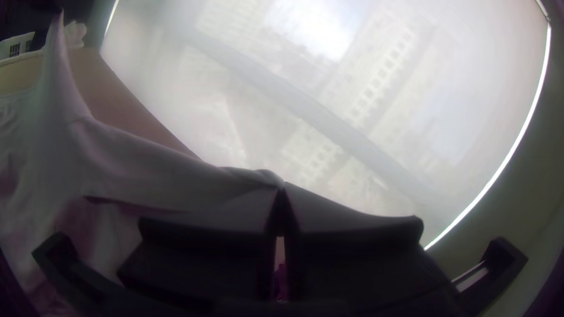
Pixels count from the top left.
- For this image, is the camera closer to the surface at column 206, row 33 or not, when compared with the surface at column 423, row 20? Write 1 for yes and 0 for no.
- 0
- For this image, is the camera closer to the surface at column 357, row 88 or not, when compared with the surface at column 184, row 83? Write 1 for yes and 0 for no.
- 1
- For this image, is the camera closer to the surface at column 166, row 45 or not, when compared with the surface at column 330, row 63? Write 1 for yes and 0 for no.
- 0
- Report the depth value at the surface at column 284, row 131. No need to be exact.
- about 59 cm
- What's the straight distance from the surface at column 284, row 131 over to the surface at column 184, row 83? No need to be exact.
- about 41 cm
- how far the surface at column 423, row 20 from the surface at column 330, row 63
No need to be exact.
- about 31 cm
